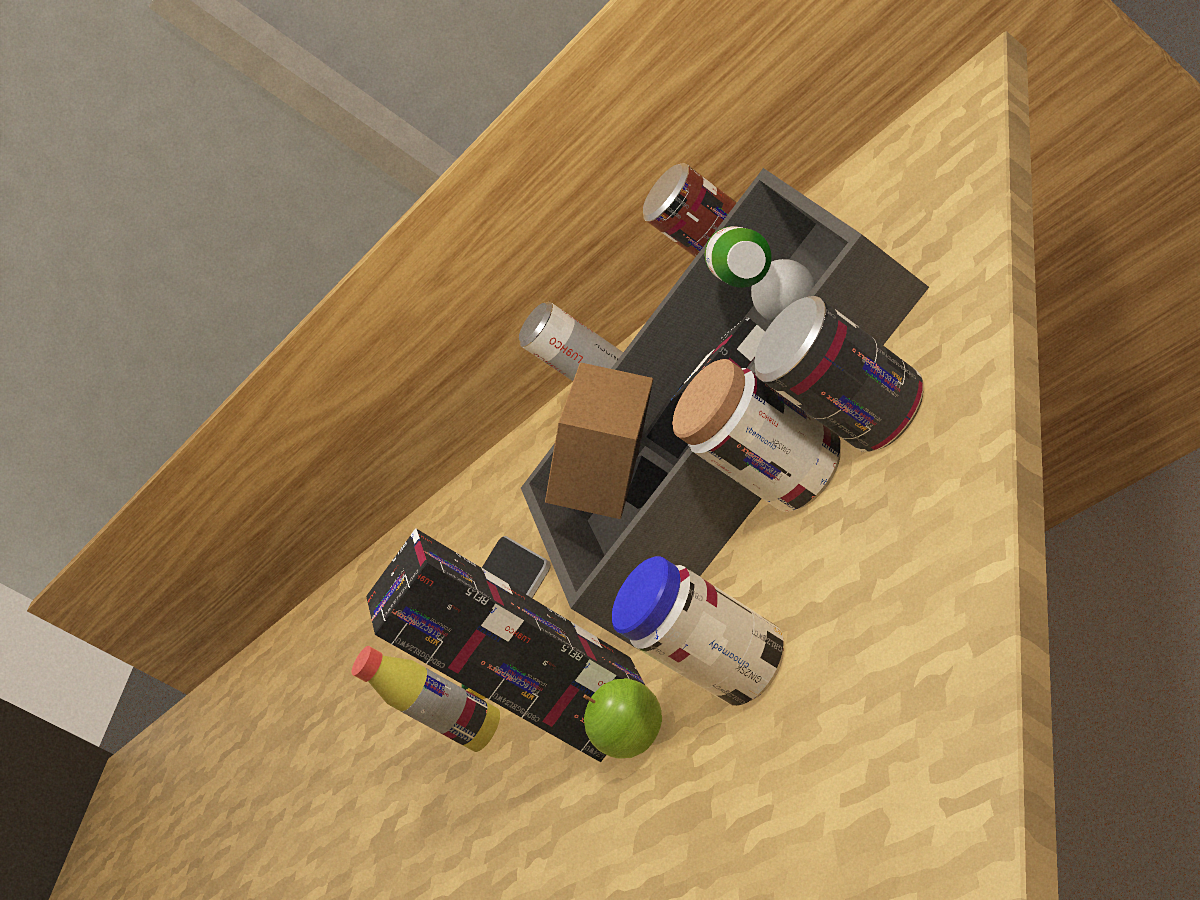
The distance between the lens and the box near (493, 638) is one hundred twenty-four centimetres.
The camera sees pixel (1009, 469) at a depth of one hundred six centimetres.
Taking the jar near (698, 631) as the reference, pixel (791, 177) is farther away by sixty-six centimetres.
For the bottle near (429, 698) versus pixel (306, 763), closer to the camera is the bottle near (429, 698).
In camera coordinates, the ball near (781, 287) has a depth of one hundred thirty-nine centimetres.
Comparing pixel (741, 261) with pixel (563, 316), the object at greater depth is pixel (563, 316).
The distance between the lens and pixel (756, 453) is one hundred twenty-one centimetres.
